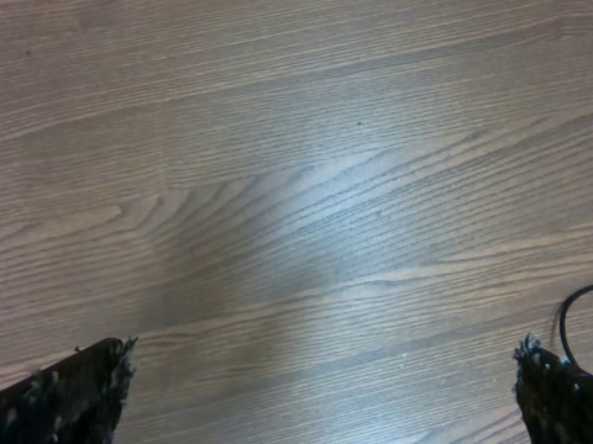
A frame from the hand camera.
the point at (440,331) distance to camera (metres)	0.39
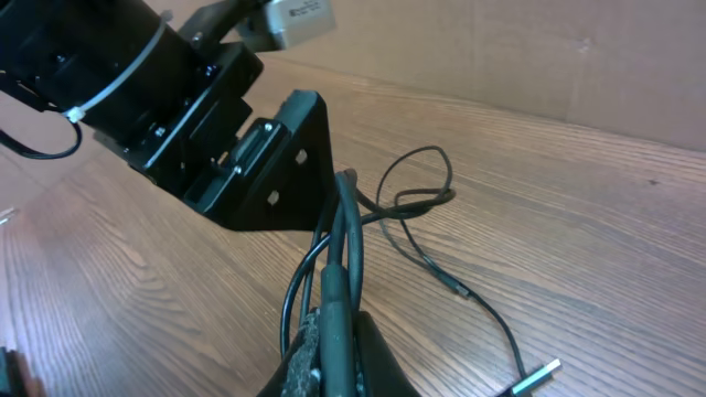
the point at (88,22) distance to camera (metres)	0.12
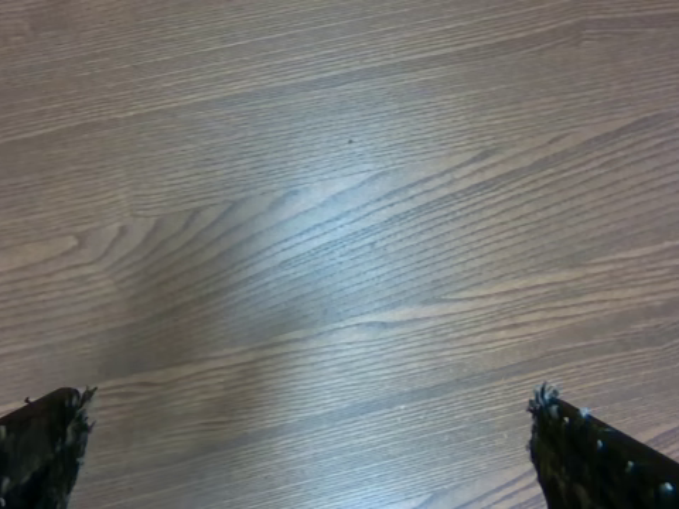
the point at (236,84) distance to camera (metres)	0.39
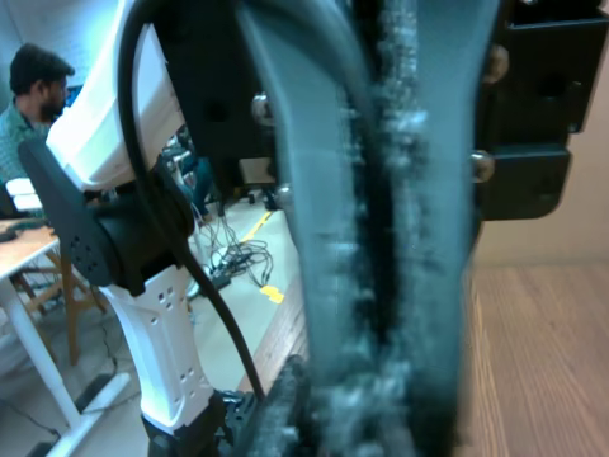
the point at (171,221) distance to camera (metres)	0.37
